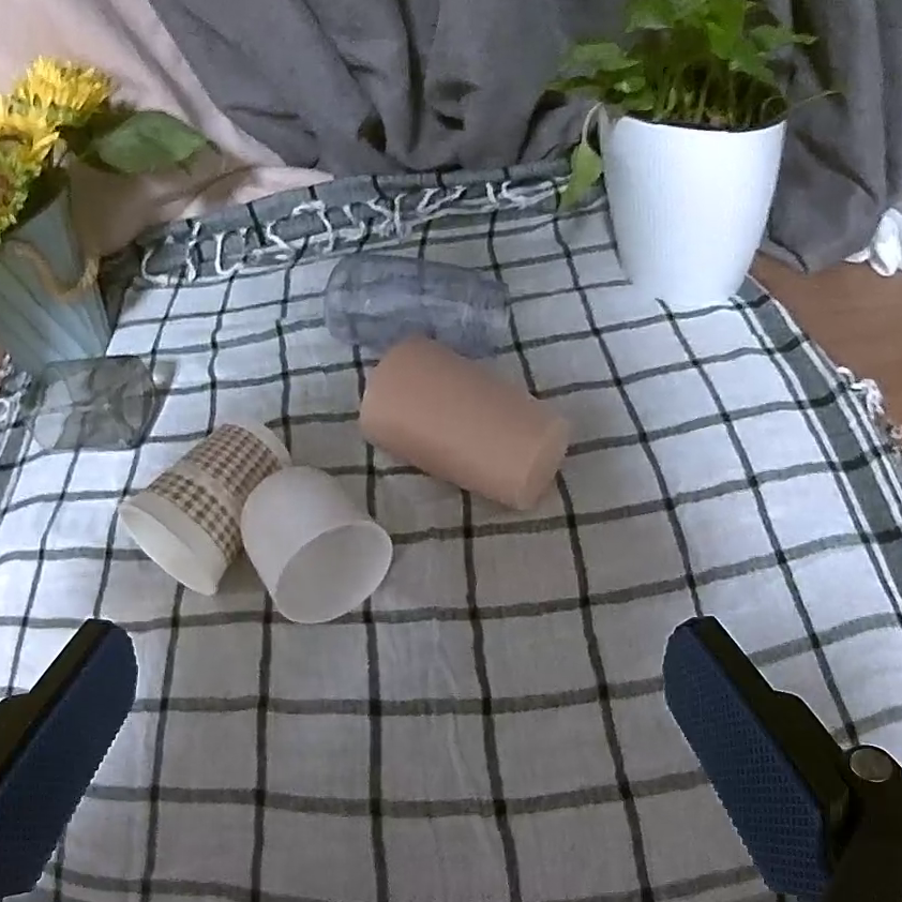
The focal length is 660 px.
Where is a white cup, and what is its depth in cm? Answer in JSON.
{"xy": [320, 558], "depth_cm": 32.0}
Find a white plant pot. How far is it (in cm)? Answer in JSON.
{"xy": [689, 195], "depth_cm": 39.2}
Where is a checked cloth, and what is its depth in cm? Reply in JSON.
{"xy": [451, 795], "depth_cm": 27.3}
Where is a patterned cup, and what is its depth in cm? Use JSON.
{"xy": [183, 520], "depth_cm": 33.5}
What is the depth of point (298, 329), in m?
0.524
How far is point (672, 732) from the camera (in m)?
0.270
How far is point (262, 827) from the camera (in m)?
0.274
